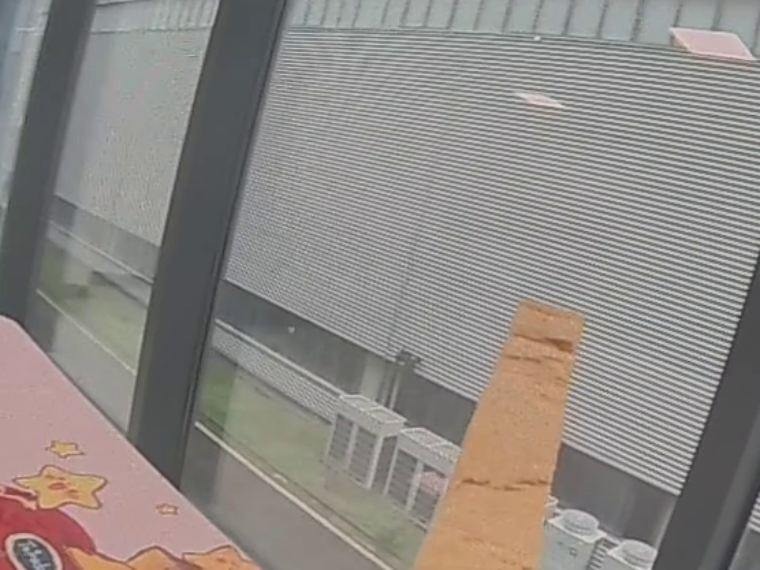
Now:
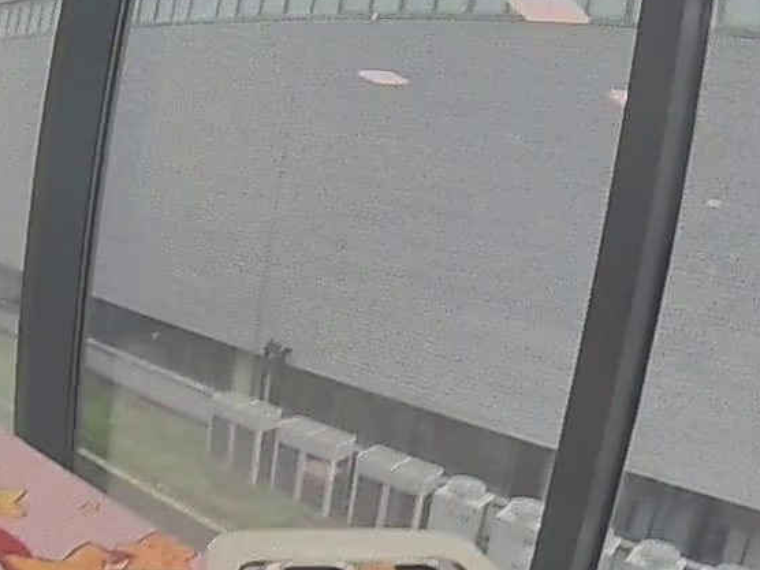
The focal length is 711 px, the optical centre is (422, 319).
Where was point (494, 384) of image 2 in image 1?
[621, 420]
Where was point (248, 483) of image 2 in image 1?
[362, 485]
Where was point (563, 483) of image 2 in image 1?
[680, 532]
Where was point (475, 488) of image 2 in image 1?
[587, 523]
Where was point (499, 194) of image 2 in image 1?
[641, 232]
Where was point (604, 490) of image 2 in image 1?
[723, 545]
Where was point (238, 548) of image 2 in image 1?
out of view
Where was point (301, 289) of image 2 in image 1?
[427, 307]
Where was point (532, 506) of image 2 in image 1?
[644, 550]
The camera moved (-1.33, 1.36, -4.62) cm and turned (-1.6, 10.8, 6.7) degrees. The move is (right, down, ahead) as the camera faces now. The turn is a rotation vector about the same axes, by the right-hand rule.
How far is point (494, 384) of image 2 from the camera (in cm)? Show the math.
In image 1: (621, 420)
Lens distortion: small
Corrected for the turn = (621, 420) rotated by (1.6, -10.8, -6.7) degrees = (491, 381)
Shift in x = 491 - 494 = -3 px, too small to triangulate
Depth ≈ 124.6 cm
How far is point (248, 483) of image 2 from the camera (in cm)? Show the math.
In image 1: (362, 485)
Lens distortion: small
Corrected for the turn = (362, 485) rotated by (1.6, -10.8, -6.7) degrees = (244, 483)
Shift in x = 244 - 248 = -4 px, too small to triangulate
Depth ≈ 154.4 cm
